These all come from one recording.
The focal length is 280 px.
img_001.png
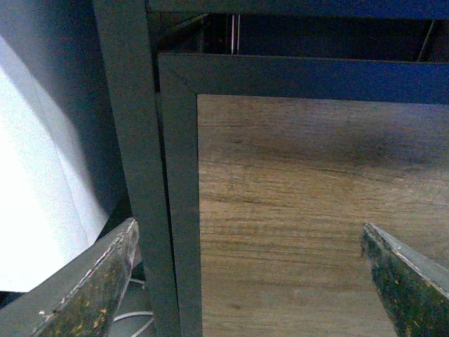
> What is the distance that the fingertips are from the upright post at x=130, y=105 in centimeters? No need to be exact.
15
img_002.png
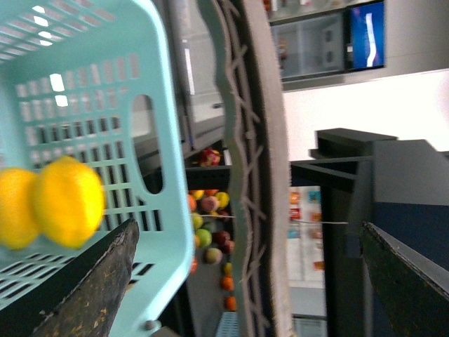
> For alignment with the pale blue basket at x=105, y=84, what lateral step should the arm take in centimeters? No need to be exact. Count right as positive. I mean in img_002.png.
-14
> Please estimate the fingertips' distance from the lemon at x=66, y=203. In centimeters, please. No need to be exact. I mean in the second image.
24
